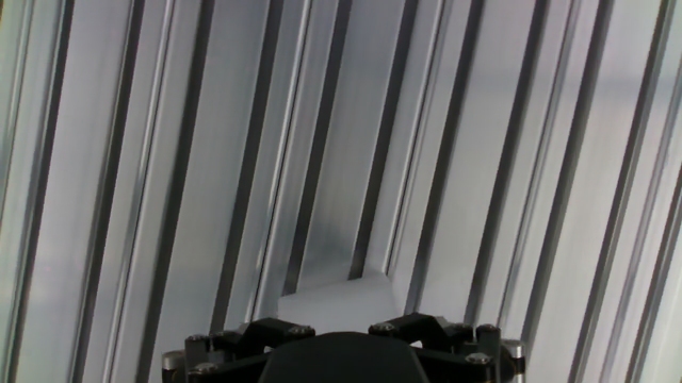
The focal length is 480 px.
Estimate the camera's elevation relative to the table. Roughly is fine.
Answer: 12 inches
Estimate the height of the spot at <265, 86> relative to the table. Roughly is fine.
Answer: 0 inches
